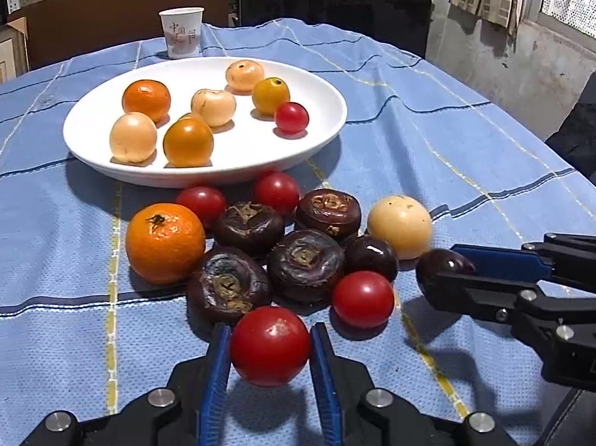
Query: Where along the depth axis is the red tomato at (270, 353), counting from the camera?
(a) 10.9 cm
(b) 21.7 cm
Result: a
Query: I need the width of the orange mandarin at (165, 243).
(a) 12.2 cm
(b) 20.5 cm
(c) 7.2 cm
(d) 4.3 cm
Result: d
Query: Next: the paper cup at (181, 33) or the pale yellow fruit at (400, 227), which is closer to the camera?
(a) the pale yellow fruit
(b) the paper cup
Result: a
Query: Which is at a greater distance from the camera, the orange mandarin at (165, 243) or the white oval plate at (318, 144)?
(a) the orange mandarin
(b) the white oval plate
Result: b
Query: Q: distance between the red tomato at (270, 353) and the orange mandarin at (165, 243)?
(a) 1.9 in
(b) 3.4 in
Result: b
